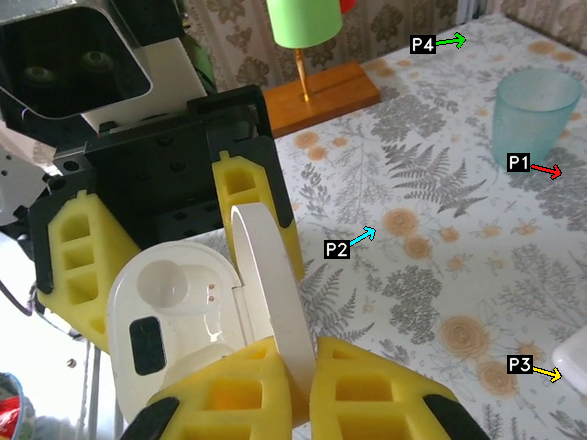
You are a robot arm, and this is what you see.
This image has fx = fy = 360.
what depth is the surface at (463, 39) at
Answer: About 63.8 cm from the camera.
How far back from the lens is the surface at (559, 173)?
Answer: 41.8 cm or so.
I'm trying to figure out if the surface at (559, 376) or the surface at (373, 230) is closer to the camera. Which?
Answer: The surface at (559, 376) is closest.
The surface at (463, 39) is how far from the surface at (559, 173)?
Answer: My estimate is 34.7 cm.
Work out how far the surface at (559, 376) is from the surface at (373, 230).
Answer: Estimated: 22.0 cm.
